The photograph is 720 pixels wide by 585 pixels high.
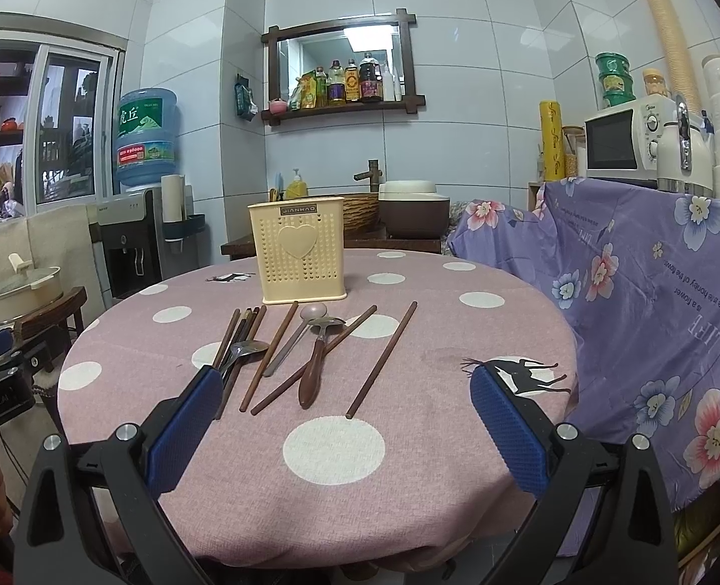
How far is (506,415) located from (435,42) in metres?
1.611

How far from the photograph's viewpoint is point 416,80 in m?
1.172

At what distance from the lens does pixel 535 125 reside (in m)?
1.149

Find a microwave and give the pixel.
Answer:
(620, 138)

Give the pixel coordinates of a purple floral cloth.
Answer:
[645,296]

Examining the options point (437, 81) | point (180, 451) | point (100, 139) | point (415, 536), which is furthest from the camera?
point (437, 81)

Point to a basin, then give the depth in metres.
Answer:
(360,210), 1.053 metres

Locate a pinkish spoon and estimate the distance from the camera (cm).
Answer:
(314,312), 41.0 cm

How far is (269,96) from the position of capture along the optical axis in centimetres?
126.7

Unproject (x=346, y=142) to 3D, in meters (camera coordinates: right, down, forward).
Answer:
(-0.056, -0.698, 1.323)

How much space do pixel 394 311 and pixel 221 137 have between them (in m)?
1.038

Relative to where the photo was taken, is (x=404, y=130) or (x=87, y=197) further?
(x=404, y=130)

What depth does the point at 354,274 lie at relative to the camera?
0.612 metres

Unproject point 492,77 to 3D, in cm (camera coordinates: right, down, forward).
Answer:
(64.9, -100.9, 110.1)

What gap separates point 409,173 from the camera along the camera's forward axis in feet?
4.378

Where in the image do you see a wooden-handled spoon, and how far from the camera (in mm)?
(314, 366), 281 mm

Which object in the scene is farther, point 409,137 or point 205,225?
point 409,137

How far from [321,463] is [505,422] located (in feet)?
0.476

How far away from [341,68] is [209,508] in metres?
1.532

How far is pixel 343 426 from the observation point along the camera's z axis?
0.723ft

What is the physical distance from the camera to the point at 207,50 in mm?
868

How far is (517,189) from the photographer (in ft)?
4.187
